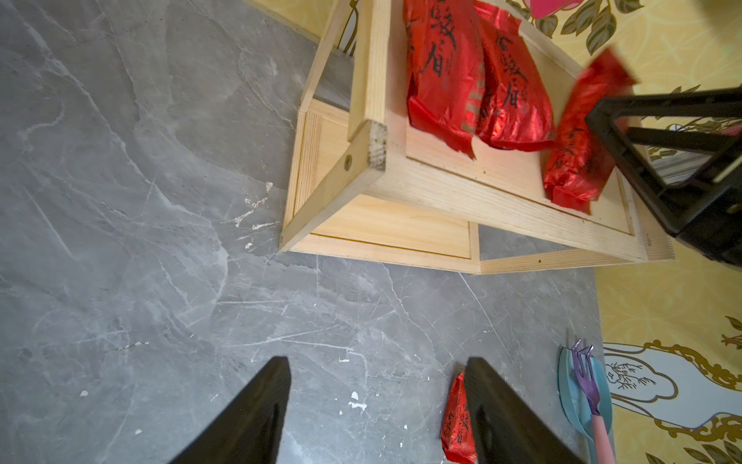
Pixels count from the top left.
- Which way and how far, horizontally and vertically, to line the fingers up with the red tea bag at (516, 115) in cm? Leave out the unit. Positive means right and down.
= [+8.4, -7.3]
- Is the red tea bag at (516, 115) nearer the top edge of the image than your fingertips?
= yes
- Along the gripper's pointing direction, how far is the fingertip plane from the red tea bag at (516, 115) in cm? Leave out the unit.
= 10.0
